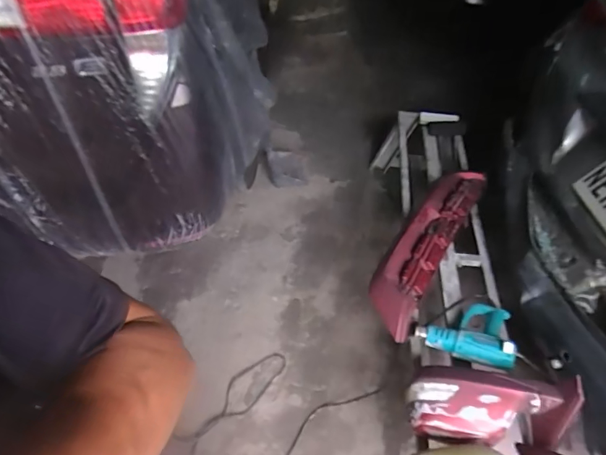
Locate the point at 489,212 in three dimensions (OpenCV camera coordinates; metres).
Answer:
(0.633, -0.051, 1.472)

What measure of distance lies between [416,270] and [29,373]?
112.0 centimetres

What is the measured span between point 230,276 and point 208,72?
0.887m

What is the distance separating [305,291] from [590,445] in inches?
38.46

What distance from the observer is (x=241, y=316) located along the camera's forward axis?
1.643 metres

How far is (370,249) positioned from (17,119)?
4.095ft

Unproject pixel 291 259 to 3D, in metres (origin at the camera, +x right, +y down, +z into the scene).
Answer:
(-0.047, 0.133, 1.782)

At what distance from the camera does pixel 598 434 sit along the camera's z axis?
972 millimetres

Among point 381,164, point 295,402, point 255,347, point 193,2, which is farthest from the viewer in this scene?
point 381,164

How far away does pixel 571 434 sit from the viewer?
1283mm

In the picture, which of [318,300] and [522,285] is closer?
[522,285]

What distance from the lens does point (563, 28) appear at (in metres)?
1.277

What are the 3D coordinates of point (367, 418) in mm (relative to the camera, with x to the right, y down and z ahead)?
(202, 596, 1355)

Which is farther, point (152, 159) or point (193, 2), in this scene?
point (152, 159)

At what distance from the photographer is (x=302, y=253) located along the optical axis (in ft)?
5.892

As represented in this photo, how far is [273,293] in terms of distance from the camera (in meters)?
1.687

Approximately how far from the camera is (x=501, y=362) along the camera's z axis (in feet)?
3.472

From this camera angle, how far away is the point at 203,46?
41.31 inches

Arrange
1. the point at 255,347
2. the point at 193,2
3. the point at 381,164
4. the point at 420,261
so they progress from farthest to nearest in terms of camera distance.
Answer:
the point at 381,164
the point at 255,347
the point at 420,261
the point at 193,2

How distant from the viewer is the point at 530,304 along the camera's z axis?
1146mm

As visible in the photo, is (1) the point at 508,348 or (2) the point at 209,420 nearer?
(1) the point at 508,348

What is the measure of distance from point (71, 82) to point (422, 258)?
1002 mm

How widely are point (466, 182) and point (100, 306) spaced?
1437mm
